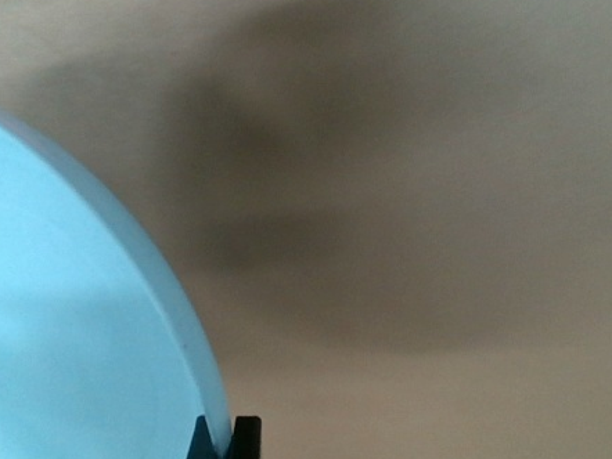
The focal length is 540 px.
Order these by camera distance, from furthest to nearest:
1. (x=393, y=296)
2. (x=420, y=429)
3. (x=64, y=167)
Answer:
1. (x=420, y=429)
2. (x=393, y=296)
3. (x=64, y=167)

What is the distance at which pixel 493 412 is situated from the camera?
0.340m

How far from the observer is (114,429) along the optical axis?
18.3 centimetres

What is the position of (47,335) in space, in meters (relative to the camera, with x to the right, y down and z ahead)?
(-0.089, 0.037, 0.177)

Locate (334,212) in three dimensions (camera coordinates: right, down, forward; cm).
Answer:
(1.5, -0.9, 30.0)

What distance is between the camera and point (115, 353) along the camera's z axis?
0.170 metres

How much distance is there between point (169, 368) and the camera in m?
0.160

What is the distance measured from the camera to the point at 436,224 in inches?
11.50

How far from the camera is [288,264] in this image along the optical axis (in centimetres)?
32.1

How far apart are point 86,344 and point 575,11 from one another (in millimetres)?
236

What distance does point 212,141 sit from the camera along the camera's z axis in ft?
0.967

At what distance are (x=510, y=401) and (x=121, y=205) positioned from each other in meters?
0.284

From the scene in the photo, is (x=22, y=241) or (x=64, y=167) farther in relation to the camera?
(x=22, y=241)

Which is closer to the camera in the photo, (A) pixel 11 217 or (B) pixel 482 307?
(A) pixel 11 217

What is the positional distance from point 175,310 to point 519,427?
286 millimetres

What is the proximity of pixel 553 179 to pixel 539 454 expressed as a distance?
0.188m

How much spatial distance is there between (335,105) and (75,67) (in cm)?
14.6

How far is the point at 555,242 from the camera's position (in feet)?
0.929

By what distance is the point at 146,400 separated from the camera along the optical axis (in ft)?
0.560

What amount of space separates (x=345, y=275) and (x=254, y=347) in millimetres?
86

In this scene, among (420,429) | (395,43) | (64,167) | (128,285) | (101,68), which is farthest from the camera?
(420,429)

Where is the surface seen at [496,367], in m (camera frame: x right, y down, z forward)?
(0.113, 0.082, 0.325)

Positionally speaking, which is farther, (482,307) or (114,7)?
(482,307)
